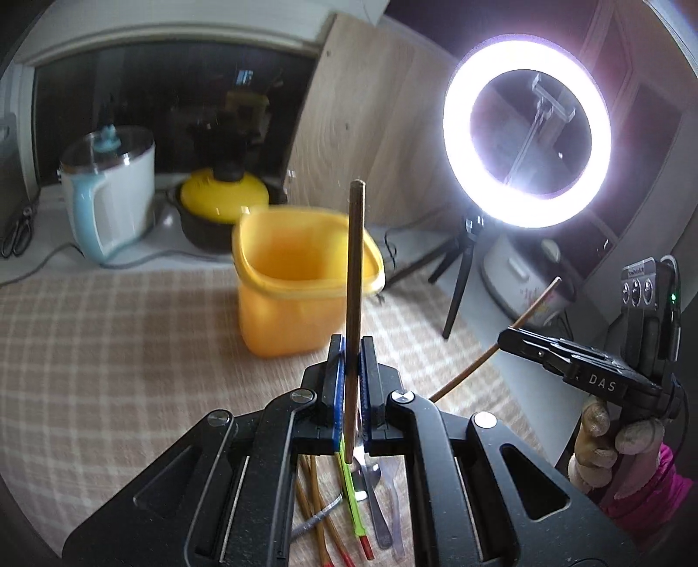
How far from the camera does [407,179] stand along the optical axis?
567 mm

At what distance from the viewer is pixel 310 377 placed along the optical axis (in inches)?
3.48

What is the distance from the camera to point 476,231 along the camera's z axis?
14.17 inches

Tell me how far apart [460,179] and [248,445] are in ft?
1.161

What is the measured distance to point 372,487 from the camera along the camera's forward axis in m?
0.223

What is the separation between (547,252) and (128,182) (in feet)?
2.727

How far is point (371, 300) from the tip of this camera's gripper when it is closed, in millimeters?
308

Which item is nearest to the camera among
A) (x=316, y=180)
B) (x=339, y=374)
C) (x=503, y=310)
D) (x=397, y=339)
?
(x=339, y=374)

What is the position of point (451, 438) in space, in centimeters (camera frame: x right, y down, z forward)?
(2.8, 4.5, 6.1)

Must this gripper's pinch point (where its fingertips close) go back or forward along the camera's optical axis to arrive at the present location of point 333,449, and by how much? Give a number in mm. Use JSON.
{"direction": "back", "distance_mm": 67}

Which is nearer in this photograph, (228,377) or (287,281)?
(228,377)

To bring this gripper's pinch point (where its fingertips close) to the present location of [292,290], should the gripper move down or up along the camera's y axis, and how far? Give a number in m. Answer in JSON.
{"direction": "up", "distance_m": 0.024}

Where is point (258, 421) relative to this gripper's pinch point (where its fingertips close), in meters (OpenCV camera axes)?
(-0.027, 0.009, -0.061)

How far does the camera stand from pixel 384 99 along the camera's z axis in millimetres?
418

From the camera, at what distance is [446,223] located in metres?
0.736

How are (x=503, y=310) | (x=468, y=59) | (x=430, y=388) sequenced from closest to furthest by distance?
1. (x=468, y=59)
2. (x=430, y=388)
3. (x=503, y=310)

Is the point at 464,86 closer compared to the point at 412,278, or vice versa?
the point at 464,86

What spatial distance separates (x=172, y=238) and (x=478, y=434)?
0.453 m

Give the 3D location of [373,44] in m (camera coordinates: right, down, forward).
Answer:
(0.040, -0.397, 0.333)

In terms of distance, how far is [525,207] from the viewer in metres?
0.310

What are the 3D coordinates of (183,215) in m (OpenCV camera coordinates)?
(-0.235, -0.086, 0.320)

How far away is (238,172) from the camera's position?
1.140 ft

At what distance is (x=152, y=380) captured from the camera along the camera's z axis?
0.707 feet

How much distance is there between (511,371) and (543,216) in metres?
0.303

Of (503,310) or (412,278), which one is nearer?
(412,278)

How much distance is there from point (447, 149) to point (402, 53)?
25.5cm

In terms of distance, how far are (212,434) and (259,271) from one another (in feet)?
0.846
